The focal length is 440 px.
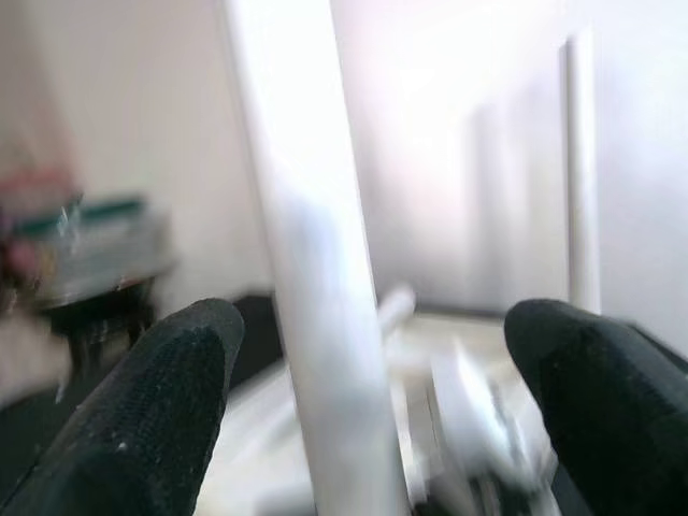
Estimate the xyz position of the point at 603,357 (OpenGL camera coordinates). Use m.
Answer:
(0.041, -0.016, -0.069)

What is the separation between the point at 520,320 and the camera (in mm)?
95

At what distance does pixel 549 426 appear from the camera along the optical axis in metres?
0.084

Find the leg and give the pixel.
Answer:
(324, 324)

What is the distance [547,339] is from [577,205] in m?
0.528

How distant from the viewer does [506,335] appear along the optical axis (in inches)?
3.98

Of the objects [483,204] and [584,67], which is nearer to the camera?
[584,67]

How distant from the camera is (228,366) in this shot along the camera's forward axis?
0.298 feet

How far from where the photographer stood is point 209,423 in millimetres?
79

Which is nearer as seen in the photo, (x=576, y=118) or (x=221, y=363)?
(x=221, y=363)

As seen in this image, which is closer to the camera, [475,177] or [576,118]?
[576,118]

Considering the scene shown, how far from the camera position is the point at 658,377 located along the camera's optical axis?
0.062 m

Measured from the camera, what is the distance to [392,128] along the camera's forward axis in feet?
2.603

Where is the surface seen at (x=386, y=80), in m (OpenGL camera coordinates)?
(0.071, 0.312, -0.778)

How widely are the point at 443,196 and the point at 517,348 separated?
0.708m

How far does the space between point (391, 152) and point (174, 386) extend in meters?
0.775

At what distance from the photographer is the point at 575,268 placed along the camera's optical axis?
0.558 metres

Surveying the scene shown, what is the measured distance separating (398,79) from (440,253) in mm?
319
